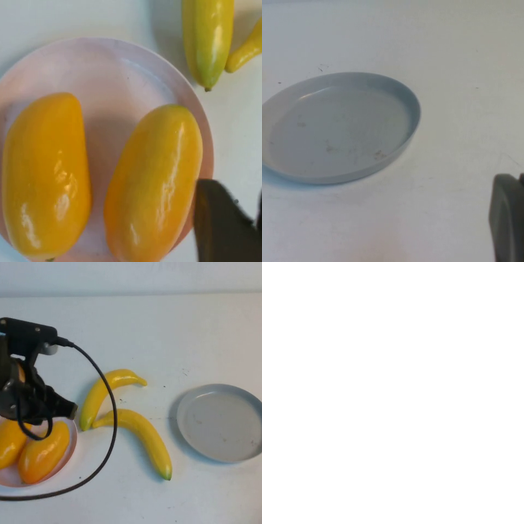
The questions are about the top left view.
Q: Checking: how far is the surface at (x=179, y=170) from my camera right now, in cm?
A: Approximately 20.9 cm.
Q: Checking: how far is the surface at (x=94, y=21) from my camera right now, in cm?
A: Approximately 28.3 cm.
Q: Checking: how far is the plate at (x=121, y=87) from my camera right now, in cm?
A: Approximately 27.9 cm.
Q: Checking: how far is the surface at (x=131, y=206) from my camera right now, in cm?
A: Approximately 21.0 cm.
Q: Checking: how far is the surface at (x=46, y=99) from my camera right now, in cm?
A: Approximately 23.9 cm.
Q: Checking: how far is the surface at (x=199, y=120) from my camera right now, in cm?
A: Approximately 26.6 cm.
